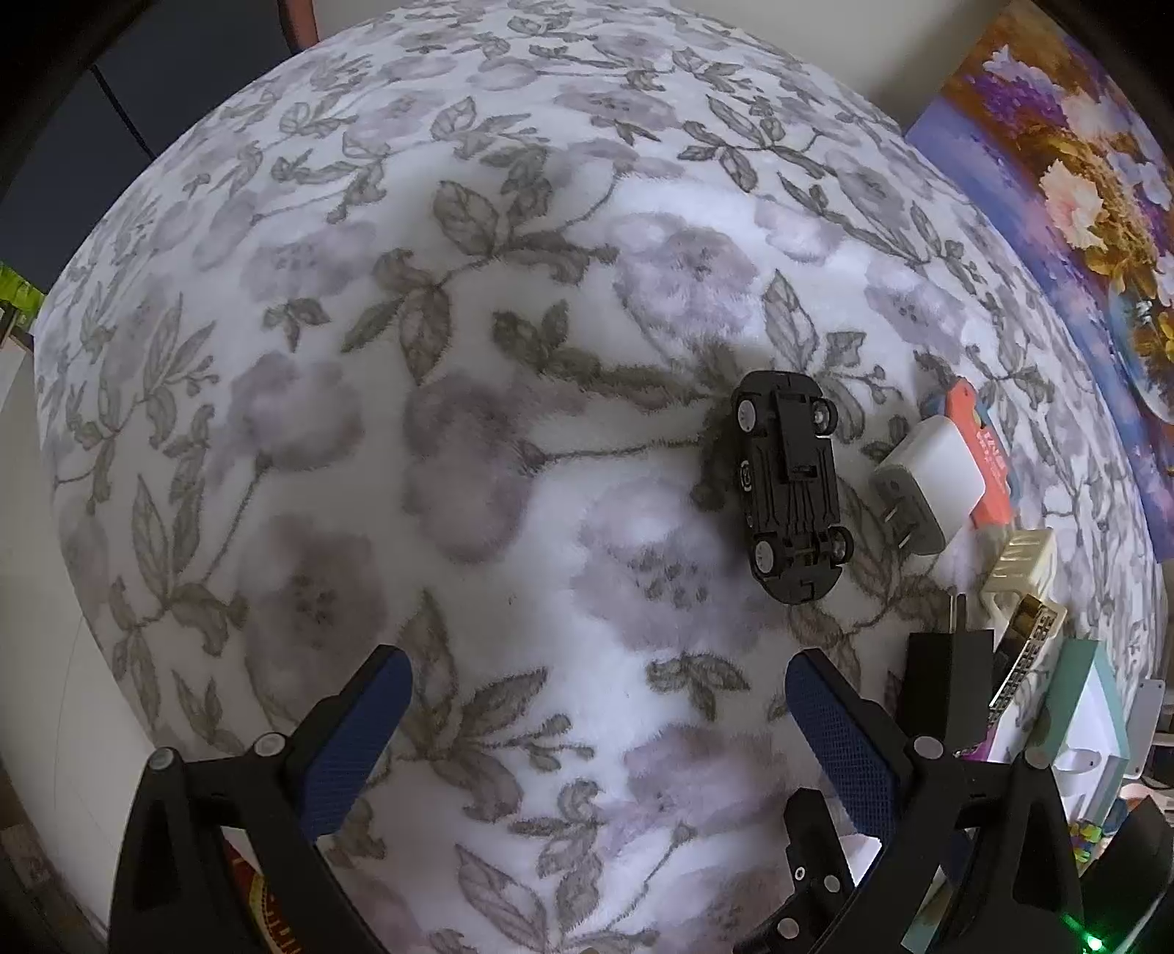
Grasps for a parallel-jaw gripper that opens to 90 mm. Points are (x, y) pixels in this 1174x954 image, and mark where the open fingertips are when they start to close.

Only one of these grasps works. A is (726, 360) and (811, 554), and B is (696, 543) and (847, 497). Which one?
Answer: B

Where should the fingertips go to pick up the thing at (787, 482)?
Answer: [[663, 500], [864, 489]]

